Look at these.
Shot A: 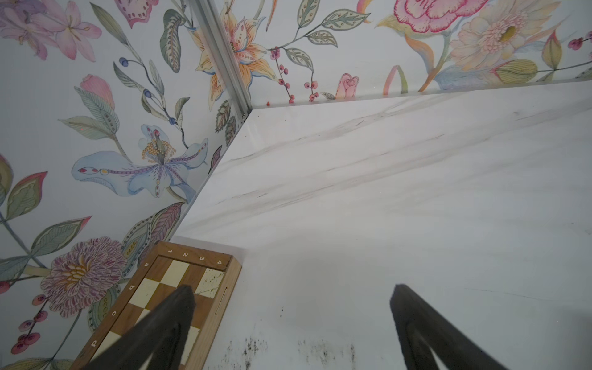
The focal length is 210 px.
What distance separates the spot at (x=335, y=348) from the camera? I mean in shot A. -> 19.0 cm
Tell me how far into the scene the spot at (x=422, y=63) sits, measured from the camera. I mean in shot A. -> 41.2 cm
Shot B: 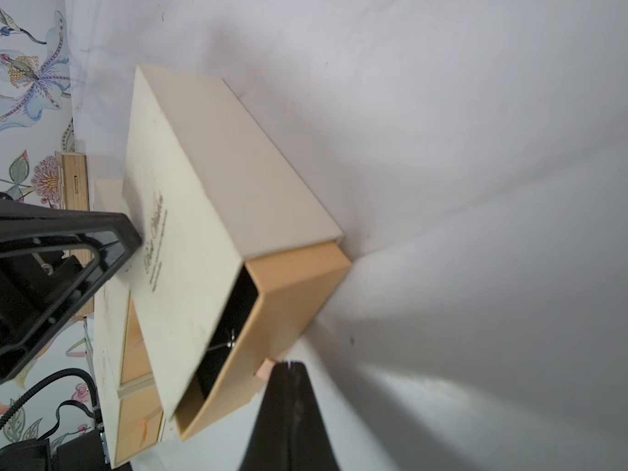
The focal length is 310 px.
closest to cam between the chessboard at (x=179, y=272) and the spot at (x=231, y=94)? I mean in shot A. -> The chessboard at (x=179, y=272)
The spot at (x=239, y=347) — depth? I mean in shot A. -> 20.9 cm
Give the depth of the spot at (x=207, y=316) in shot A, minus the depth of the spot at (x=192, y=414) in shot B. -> 9.8 cm
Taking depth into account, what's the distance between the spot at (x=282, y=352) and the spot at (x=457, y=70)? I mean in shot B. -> 9.3 cm
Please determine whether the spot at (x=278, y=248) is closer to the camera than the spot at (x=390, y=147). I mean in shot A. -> Yep
